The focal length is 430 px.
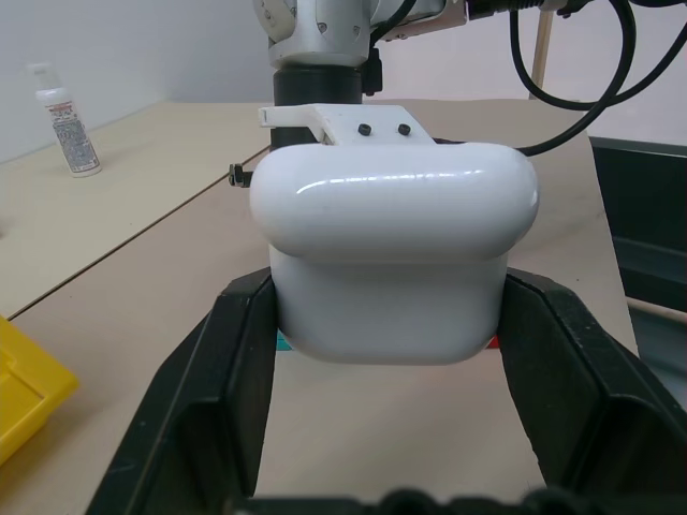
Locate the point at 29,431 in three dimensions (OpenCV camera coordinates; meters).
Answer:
(-0.140, 0.077, 0.188)

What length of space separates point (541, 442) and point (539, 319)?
0.02m

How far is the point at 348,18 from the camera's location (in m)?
0.20

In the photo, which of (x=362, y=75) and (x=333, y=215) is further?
(x=362, y=75)

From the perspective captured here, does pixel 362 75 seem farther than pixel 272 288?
Yes

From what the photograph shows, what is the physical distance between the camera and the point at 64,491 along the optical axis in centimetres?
17.7

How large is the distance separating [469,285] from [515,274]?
0.01 meters

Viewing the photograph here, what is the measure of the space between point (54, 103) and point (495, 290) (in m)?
0.58

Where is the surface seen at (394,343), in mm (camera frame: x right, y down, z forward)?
(11, 18, 91)

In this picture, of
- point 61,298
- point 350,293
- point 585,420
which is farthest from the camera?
point 61,298

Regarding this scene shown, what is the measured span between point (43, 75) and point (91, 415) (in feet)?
1.52

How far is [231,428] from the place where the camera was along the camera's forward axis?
62 mm

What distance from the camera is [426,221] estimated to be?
2.78 inches

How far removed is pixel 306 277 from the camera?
0.09 metres

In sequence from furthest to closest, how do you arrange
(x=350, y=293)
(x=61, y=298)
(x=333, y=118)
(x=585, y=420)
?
(x=61, y=298), (x=333, y=118), (x=350, y=293), (x=585, y=420)

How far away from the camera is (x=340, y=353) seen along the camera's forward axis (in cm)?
9.2

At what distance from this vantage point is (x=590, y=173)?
40.5cm

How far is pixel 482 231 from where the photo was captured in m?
0.07

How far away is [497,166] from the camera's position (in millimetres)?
71

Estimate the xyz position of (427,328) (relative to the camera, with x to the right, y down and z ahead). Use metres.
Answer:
(0.018, 0.014, 0.089)

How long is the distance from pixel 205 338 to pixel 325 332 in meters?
0.03

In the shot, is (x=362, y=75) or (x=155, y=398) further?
(x=362, y=75)

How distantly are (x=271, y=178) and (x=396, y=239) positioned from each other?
0.078 feet
